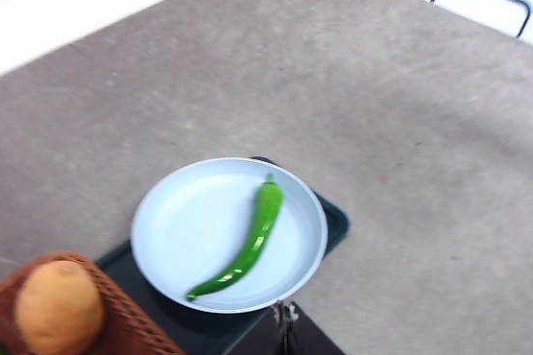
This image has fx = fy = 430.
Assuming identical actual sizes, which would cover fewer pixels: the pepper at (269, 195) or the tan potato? the pepper
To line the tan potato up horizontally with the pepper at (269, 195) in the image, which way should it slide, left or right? right
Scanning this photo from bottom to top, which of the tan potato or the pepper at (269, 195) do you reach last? the pepper
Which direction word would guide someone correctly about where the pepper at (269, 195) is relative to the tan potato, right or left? right
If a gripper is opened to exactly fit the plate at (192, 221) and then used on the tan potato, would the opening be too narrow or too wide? too wide
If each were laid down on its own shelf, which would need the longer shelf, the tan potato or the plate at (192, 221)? the plate
